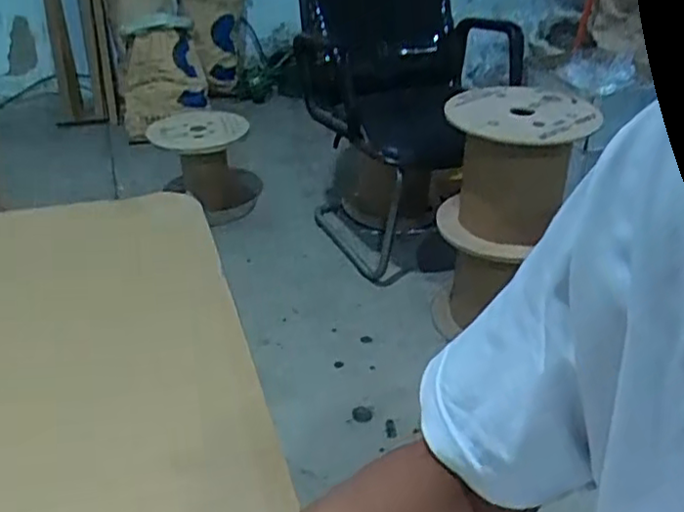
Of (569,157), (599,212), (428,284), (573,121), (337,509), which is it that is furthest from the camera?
(428,284)

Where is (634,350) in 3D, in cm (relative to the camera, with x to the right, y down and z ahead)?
(13.1, 4.2, 29.9)

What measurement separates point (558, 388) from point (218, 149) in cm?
200.9

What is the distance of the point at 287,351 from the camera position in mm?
1781

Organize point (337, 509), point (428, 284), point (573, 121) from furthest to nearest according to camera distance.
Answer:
point (428, 284) → point (573, 121) → point (337, 509)

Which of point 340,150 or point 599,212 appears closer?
point 599,212

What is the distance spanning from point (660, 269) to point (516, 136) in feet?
3.905

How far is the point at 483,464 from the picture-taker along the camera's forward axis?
1.233 feet

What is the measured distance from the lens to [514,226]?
1677 millimetres

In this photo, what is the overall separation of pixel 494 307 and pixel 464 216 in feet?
4.133

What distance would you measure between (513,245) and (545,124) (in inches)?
13.54

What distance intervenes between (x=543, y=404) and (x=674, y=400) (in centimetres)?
6.4

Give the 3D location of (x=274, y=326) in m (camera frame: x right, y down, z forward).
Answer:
(-0.190, 0.198, 1.862)

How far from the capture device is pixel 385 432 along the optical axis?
1.562m

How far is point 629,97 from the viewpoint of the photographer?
5.598 feet

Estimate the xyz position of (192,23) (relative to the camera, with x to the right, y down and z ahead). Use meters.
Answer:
(-0.610, -0.944, 2.713)

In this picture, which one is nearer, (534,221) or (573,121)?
(573,121)

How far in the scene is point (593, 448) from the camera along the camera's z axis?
1.065 feet

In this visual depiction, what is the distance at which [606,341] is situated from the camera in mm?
308

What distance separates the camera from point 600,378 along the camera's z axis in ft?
1.031

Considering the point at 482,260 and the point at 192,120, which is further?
the point at 192,120

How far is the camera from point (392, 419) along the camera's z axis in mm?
1575

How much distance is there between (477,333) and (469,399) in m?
0.043
